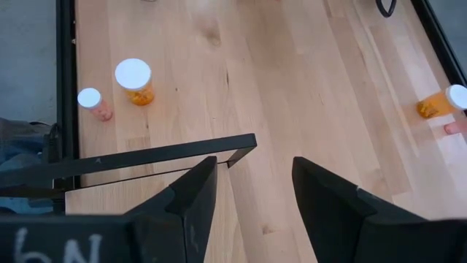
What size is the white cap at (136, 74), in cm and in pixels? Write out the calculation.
Physical size ~ 4.4 cm
Endpoints: (115, 74), (150, 74)
Size in pixels = 150 - 115 = 35 px
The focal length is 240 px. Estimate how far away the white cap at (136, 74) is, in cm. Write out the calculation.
Distance from the camera = focal length * physical size / size in pixels = 240 * 4.4 / 35 = 30.2 cm
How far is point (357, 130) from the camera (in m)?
0.43
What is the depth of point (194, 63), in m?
0.41
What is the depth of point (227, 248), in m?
0.29
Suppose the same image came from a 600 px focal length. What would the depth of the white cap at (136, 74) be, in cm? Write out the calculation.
Distance from the camera = focal length * physical size / size in pixels = 600 * 4.4 / 35 = 75.4 cm
